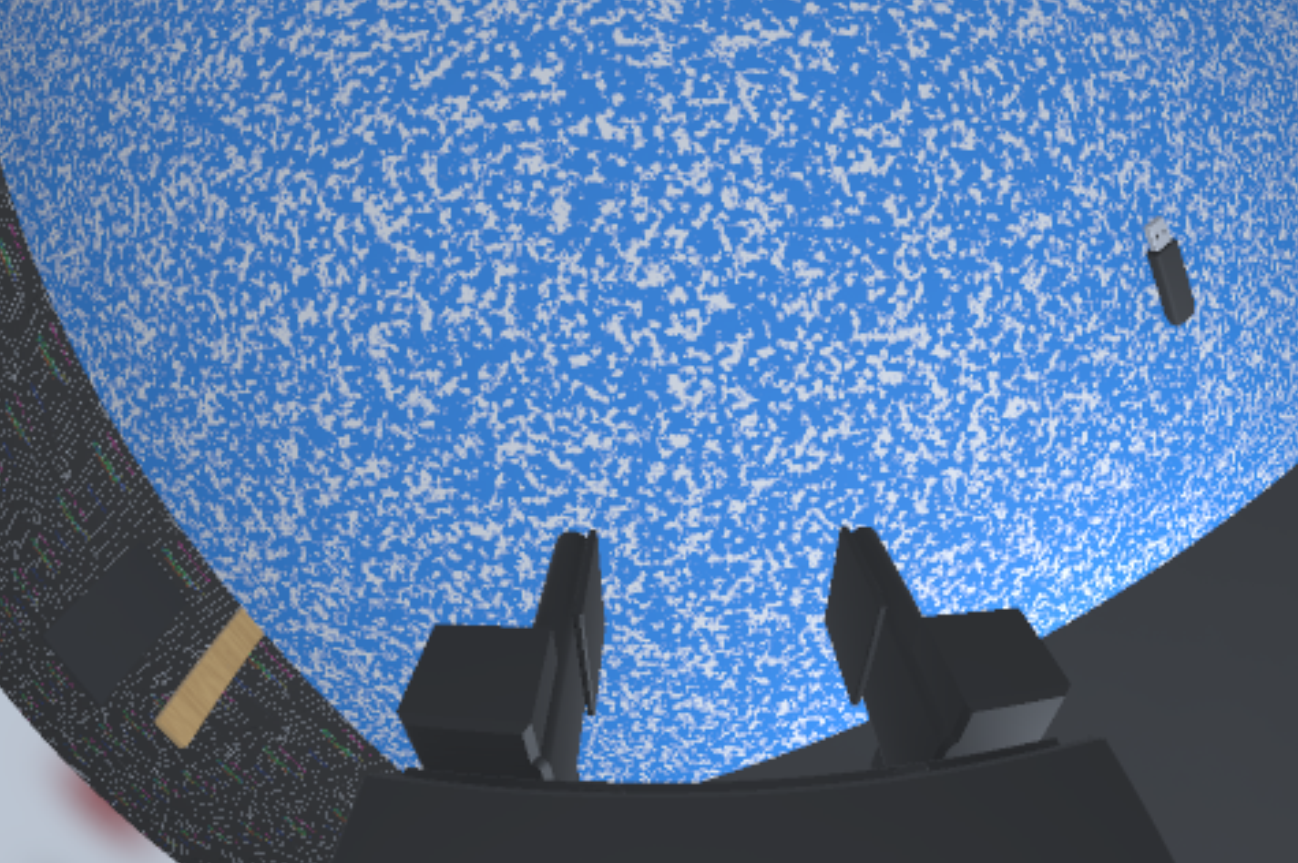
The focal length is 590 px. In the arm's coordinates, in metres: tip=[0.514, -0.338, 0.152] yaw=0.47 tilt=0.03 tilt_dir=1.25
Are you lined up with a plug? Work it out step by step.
Plug: pixel (1168, 271)
Spot straight below the gripper: (684, 397)
Error right in the image ~ 0.215 m
Error up in the image ~ 0.068 m
Image right, in the arm's axes = (cos(yaw), sin(yaw)) = (cos(0.47), sin(0.47)) = (0.892, 0.453)
Image up, in the arm's axes = (-sin(yaw), cos(yaw)) = (-0.453, 0.892)
Move = error right * image right + error up * image up = 0.215 * (0.892, 0.453) + 0.068 * (-0.453, 0.892) = (0.161, 0.158) m
Goal = tip + move = (0.514, -0.338) + (0.161, 0.158) = (0.675, -0.180) m
Length of the move = sqrt(0.161**2 + 0.158**2) = 0.226 m
Lined up (within 0.02 m)? 0.226 >= 0.02, so no
